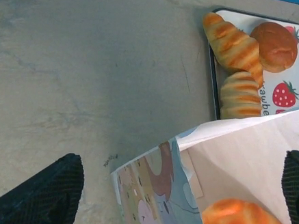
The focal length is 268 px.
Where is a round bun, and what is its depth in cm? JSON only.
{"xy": [275, 46], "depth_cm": 46.3}
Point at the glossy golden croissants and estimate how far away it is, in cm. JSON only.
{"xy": [234, 46], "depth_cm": 42.4}
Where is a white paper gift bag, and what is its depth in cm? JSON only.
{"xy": [255, 155], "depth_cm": 25.2}
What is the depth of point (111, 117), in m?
0.364
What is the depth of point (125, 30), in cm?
42.5
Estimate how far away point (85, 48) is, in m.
0.389
